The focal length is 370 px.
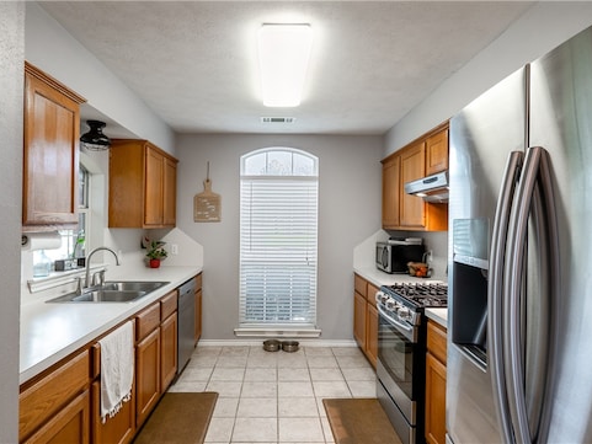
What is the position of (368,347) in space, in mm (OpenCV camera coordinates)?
(709, 1233, 3684)

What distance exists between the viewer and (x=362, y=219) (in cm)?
442

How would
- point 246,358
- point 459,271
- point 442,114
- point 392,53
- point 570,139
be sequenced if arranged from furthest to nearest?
point 246,358, point 442,114, point 392,53, point 459,271, point 570,139

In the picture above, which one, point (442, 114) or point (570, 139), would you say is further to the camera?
point (442, 114)

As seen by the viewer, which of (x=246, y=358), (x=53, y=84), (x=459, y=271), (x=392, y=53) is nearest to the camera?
(x=459, y=271)

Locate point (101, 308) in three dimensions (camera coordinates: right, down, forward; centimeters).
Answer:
(-112, 49, 210)

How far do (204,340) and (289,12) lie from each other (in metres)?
3.60

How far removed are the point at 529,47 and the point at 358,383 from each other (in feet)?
9.10

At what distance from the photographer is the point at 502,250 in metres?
0.88

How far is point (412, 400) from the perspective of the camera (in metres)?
2.23

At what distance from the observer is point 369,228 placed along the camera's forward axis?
443 cm

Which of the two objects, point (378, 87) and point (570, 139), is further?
point (378, 87)

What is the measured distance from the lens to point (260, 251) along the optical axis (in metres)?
4.39

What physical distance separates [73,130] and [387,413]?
9.16 ft

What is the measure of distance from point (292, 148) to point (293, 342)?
87.5 inches

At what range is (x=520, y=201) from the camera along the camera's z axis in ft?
2.70

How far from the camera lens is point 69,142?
2.00 meters

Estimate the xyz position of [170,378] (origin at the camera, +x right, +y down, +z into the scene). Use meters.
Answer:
(-1.01, 1.26, 2.97)

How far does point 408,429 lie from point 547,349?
1808 mm

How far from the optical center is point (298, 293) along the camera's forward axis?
14.5ft

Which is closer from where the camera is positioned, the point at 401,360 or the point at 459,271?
the point at 459,271

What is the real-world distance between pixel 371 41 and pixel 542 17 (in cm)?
79

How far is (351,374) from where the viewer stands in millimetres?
3518
